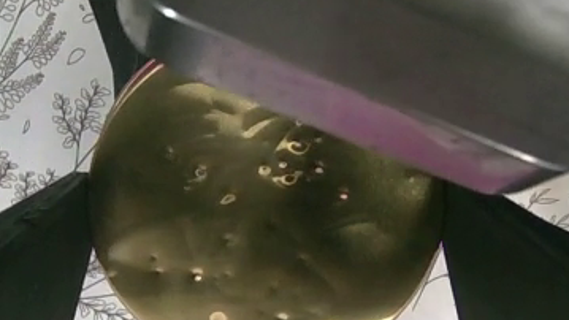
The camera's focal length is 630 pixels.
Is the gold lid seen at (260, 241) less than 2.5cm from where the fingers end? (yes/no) Yes.
